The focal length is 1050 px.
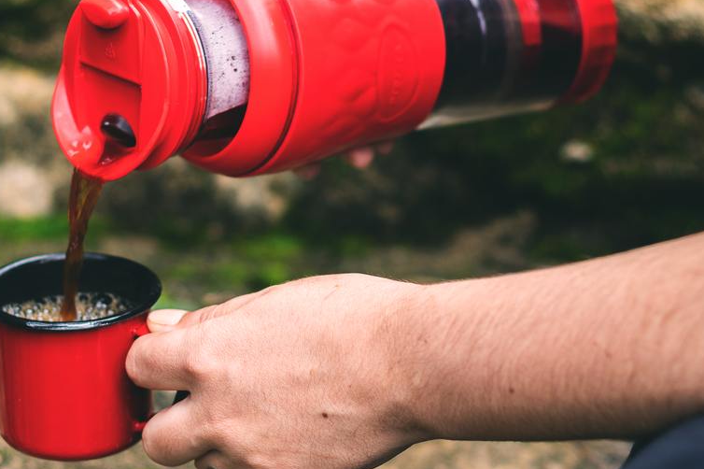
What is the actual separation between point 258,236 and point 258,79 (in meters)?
1.11

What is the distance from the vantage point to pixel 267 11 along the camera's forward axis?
110cm

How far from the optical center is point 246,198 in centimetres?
215

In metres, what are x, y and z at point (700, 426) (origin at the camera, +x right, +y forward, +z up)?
(0.26, 0.81, -0.14)

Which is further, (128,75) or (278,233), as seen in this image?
(278,233)

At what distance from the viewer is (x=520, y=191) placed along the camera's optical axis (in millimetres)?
2221

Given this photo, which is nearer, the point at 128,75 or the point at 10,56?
the point at 128,75

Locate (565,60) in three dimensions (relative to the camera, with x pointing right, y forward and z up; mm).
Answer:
(295, 1470, 242)

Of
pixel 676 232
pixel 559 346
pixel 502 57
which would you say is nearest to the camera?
pixel 559 346

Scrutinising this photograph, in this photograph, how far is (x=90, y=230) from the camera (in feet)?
7.05

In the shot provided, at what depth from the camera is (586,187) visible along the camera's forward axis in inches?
84.7

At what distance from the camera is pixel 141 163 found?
3.37 ft

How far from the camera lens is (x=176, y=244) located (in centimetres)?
216

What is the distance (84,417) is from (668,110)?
1358 millimetres

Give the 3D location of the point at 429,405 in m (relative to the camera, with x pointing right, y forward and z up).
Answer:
(0.07, 0.95, -0.15)

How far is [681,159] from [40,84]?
1314mm

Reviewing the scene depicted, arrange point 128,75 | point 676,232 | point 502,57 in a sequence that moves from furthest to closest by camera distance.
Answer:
point 676,232 → point 502,57 → point 128,75

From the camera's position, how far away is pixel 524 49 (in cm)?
141

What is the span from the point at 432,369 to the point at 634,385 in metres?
0.18

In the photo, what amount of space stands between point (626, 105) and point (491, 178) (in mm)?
318

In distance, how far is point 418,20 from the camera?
49.1 inches

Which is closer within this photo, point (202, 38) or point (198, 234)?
point (202, 38)

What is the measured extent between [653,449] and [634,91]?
1.35 metres
